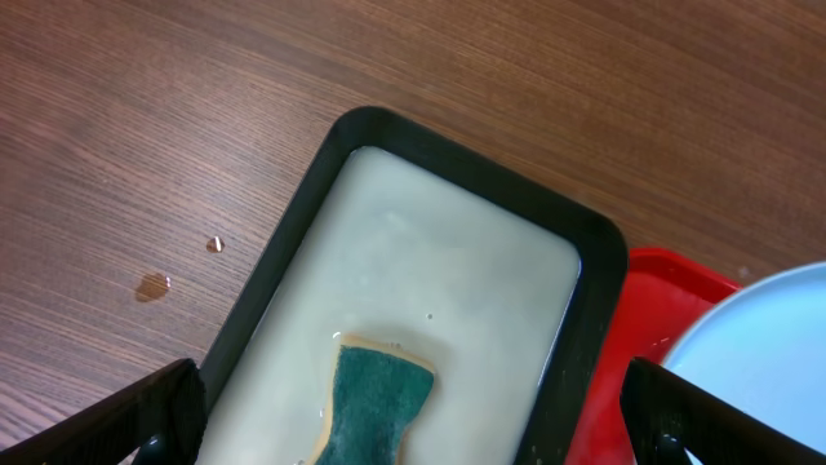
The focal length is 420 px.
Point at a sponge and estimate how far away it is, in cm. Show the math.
Location: (374, 407)
Edge pixels: (333, 403), (412, 420)
Apparent size = √((412 - 333)² + (420 - 403)²) = 81 px
Actual size ≈ 4.7 cm
Distance from the camera = focal length × actual size / apparent size = 420 × 4.7 / 81 = 24.4 cm
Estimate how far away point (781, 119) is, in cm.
32.4
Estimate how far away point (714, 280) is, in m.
0.271
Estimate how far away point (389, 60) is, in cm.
29.4
